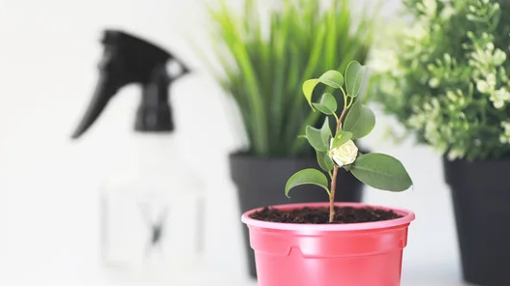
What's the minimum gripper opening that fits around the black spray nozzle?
about 73 mm
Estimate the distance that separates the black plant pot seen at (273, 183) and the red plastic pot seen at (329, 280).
about 207 mm
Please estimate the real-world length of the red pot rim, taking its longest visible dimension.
about 107 mm
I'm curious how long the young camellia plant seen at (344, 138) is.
about 90 mm
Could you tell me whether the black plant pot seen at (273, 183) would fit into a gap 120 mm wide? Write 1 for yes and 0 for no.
1
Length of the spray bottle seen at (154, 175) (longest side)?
about 199 mm
